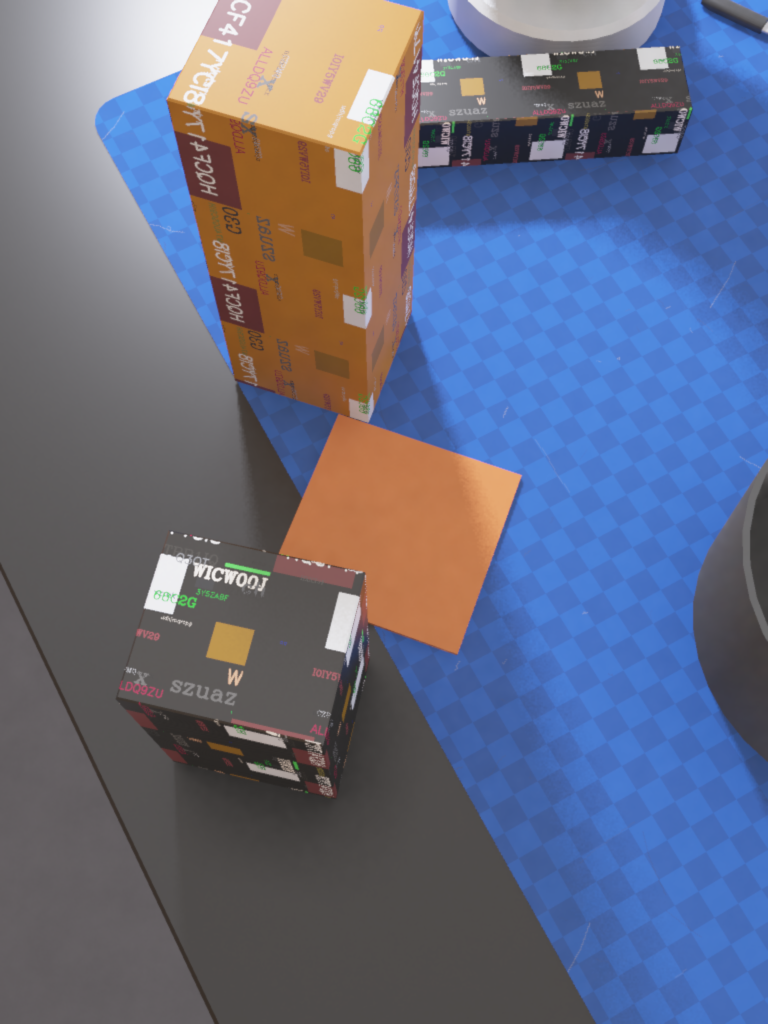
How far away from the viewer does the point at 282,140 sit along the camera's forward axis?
424 mm

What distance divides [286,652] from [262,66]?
0.698 ft

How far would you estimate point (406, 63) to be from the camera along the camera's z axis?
1.445 ft

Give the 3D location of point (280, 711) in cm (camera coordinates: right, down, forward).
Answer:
(-3.7, 7.2, 42.8)

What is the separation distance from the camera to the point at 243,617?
1.448 ft

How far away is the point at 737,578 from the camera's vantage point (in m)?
0.494

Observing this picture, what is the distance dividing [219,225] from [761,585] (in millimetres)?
307

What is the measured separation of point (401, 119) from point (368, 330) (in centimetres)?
10.2

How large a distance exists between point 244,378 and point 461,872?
0.267 meters

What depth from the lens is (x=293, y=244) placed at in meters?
0.484

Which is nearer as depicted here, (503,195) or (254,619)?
(254,619)

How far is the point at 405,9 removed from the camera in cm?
44.1

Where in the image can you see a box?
(306,188)

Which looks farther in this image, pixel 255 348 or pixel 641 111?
pixel 641 111

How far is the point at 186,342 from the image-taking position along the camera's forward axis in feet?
2.077

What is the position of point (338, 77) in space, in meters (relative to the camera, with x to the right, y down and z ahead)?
(-0.016, -0.156, 0.429)

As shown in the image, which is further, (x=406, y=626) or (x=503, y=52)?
(x=503, y=52)

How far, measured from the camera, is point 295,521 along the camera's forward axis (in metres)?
0.591
